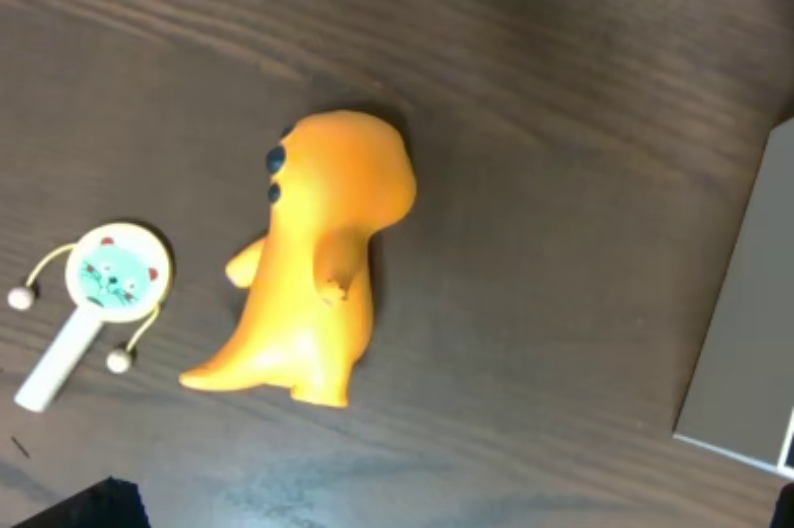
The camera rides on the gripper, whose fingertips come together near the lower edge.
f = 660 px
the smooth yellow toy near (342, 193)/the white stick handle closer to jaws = the smooth yellow toy
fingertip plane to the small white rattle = 9 inches
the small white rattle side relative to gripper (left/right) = left
